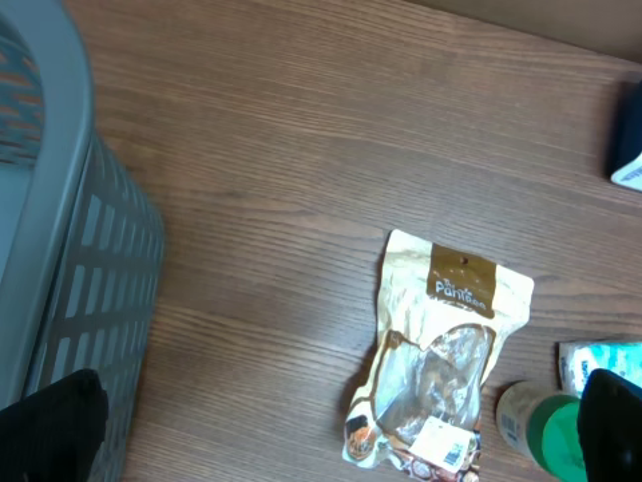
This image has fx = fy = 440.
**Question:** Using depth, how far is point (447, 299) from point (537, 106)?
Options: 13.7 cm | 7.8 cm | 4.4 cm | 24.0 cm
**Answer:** 24.0 cm

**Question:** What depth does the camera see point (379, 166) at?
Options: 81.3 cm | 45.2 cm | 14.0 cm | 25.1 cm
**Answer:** 45.2 cm

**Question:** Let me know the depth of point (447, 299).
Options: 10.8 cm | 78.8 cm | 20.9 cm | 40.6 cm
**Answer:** 40.6 cm

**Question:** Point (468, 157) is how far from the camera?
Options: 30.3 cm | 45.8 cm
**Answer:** 45.8 cm

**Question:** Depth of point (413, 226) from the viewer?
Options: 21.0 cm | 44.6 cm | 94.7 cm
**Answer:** 44.6 cm

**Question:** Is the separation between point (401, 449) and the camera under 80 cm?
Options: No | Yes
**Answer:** Yes

